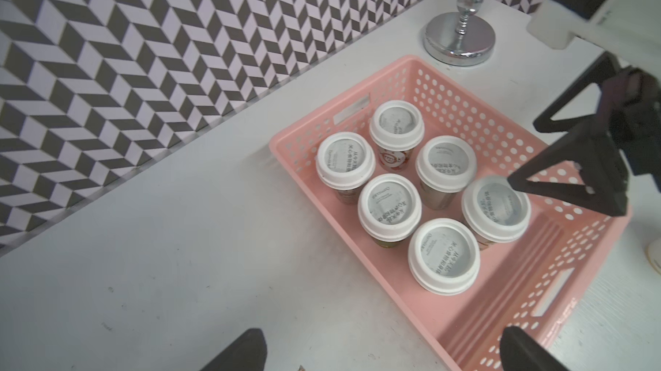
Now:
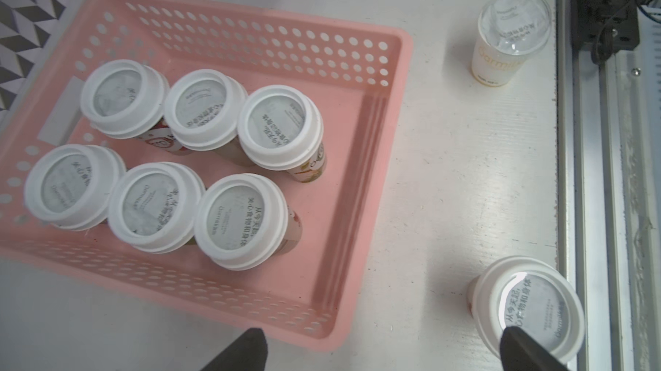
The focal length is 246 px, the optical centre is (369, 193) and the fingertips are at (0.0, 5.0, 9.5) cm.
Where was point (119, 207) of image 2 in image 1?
[369, 191]
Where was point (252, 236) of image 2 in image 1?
[447, 271]
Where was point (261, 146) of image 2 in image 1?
[482, 214]
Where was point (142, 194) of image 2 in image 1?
[382, 191]
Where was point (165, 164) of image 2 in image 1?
[410, 183]
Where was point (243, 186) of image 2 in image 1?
[459, 233]
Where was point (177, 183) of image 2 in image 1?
[413, 201]
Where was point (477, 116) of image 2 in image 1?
[640, 293]
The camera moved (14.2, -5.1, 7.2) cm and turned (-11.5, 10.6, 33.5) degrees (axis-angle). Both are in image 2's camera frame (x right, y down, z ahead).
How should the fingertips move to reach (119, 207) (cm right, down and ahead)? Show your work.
In image 1: (369, 191)
Lens distortion: small
With the camera's turn undone = (369, 191) rotated by (11.5, -10.6, -33.5) degrees = (309, 157)
Disparity in x = 309 - 119 = 190 px
Pixels from centre = 309 - 369 = -60 px
Depth = (focal length * move right - pixels from centre * move ahead) / disparity = (246 * 14.2 - (-60) * 7.2) / 190 = (3493.2 - (-432)) / 190 = 3925.2 / 190 = 20.7 cm
Right of the camera ~ -21.3 cm
Down from the camera ~ 1.1 cm
From the fingertips = (right, down, depth) - fingertips = (-21.3, 1.1, 20.7) - (0.0, 5.0, 9.5) = (-21.3, -3.9, 11.2) cm
If I closed now, would that point be between the fingertips? no
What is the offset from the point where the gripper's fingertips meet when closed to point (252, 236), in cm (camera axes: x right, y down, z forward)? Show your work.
In image 1: (447, 271)
Lens distortion: small
With the camera's turn undone = (447, 271) rotated by (11.5, -10.6, -33.5) degrees = (414, 180)
Disparity in x = 414 - 252 = 162 px
Pixels from centre = 414 - 369 = 45 px
Depth = (focal length * move right - pixels from centre * move ahead) / disparity = (246 * 14.2 - 45 * 7.2) / 162 = (3493.2 - 324) / 162 = 3169.2 / 162 = 19.6 cm
Right of the camera ~ -9.4 cm
Down from the camera ~ 3.2 cm
From the fingertips = (right, down, depth) - fingertips = (-9.4, 3.2, 19.6) - (0.0, 5.0, 9.5) = (-9.4, -1.8, 10.1) cm
If I closed now, would that point be between the fingertips? no
